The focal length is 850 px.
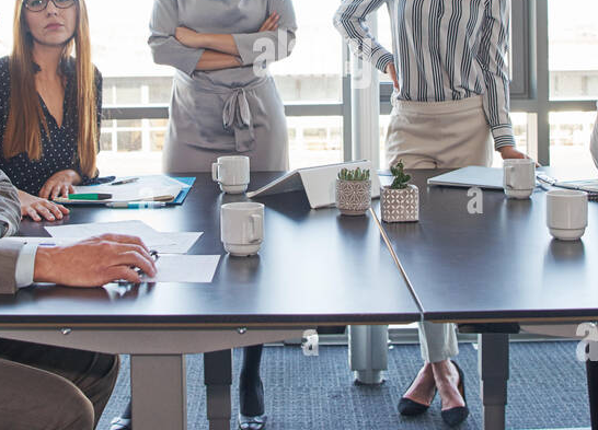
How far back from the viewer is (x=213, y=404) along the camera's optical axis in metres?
2.82

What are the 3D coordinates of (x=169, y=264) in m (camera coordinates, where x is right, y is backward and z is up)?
(-0.25, -1.66, -0.09)

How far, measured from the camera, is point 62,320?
4.50 ft

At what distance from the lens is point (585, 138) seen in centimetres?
400

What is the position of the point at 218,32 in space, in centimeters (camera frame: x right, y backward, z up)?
(-29, -306, 67)

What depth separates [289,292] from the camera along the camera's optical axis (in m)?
1.47

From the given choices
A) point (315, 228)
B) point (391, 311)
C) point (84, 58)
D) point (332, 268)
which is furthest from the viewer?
point (84, 58)

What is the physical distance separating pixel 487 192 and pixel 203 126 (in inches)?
42.8

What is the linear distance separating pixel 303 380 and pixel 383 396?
354 mm

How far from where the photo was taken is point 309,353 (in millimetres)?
3743

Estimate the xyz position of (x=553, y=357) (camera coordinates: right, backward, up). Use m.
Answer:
(1.08, -3.69, -0.59)

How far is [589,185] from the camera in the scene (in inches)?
93.8

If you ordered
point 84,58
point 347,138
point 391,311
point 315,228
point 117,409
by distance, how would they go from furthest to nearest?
point 347,138
point 117,409
point 84,58
point 315,228
point 391,311

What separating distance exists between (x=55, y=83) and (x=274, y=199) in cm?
85

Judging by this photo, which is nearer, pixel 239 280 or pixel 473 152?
pixel 239 280

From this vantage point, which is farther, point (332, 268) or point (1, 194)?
point (1, 194)

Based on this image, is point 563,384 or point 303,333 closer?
point 303,333

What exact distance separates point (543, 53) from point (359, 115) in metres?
0.92

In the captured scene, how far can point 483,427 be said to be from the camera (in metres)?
2.89

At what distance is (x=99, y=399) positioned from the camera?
217 centimetres

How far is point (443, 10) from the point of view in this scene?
2896mm

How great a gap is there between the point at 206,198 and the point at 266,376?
1342mm

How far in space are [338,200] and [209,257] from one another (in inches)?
21.5
